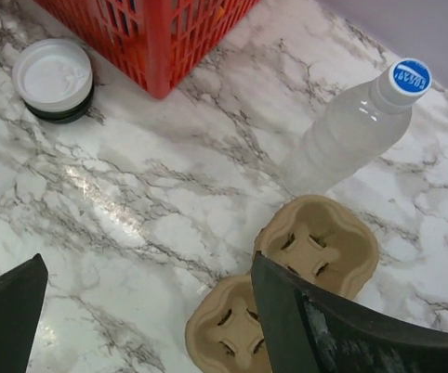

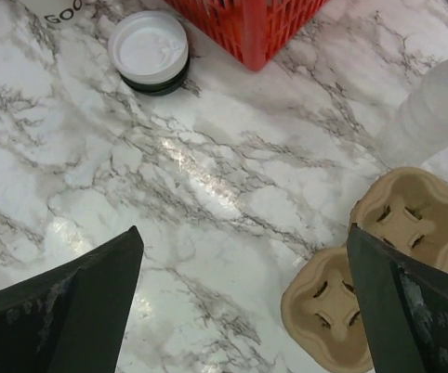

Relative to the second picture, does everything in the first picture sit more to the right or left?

Left.

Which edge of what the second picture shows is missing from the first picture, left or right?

Left.

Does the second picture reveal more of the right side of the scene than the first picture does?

No.

